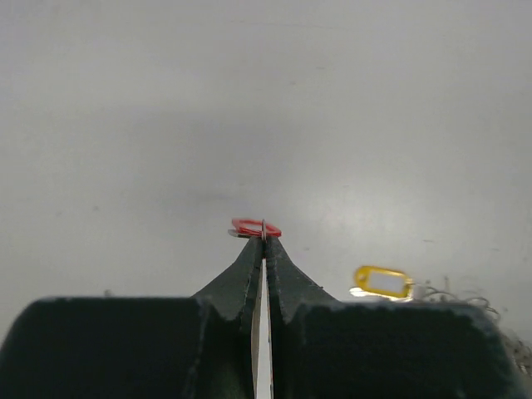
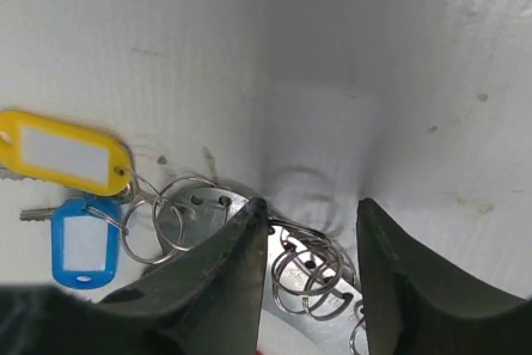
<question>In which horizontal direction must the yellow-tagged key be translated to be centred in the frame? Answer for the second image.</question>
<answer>right</answer>
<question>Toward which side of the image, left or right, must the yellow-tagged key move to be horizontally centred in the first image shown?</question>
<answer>left</answer>
